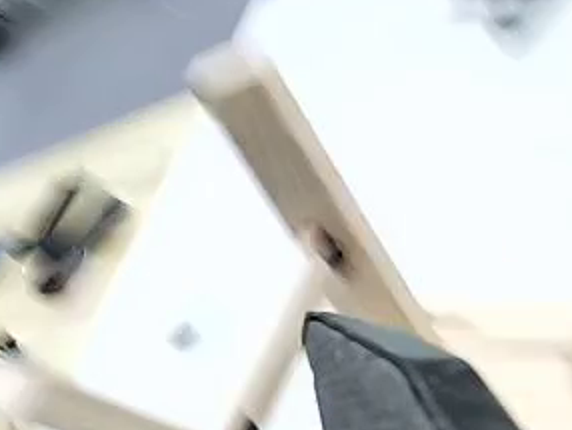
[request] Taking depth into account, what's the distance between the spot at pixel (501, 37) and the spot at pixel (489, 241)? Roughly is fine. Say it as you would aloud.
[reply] Twenty-six centimetres.
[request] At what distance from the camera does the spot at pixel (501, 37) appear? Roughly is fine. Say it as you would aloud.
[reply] Sixty-four centimetres.
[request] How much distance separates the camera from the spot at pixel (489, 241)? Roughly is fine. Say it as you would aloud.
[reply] Forty-six centimetres.
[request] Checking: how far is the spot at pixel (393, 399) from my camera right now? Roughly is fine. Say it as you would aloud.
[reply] Seven centimetres.
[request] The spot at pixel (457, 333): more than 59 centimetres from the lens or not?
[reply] No.
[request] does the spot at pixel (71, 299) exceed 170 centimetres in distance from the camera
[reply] No.
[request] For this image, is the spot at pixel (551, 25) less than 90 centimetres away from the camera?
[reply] Yes.
